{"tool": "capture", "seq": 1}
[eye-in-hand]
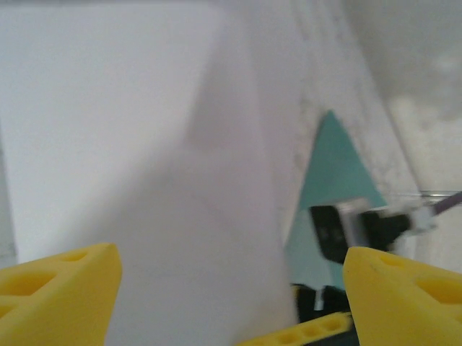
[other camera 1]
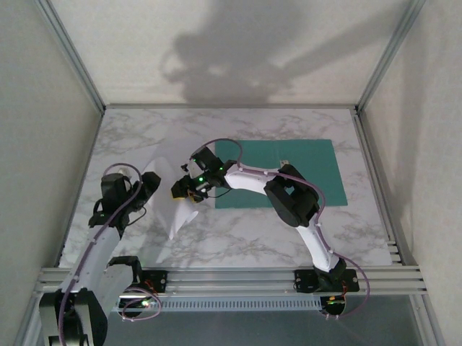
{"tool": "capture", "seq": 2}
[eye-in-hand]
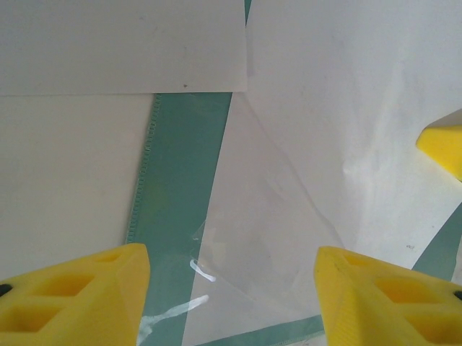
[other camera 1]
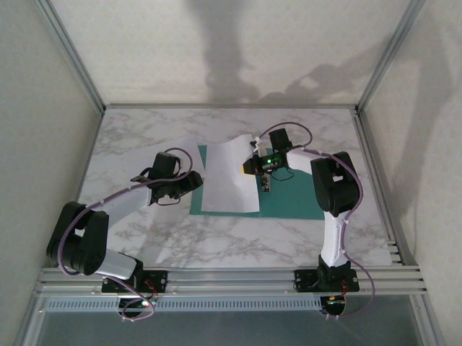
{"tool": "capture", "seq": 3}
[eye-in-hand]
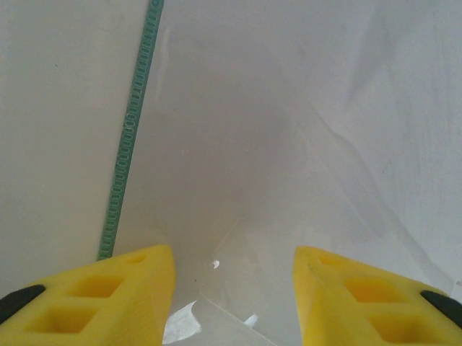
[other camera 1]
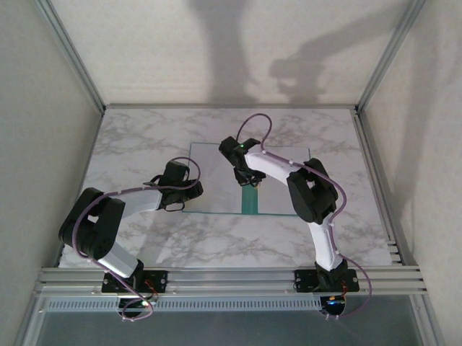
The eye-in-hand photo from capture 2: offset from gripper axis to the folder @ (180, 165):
left 1.0 inches; up 0.2 inches
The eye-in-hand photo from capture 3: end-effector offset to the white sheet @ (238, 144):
right 0.1 inches; up 1.2 inches; forward 1.0 inches
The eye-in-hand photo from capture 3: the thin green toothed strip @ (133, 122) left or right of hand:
left
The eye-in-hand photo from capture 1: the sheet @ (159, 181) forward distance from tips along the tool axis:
4.2 inches
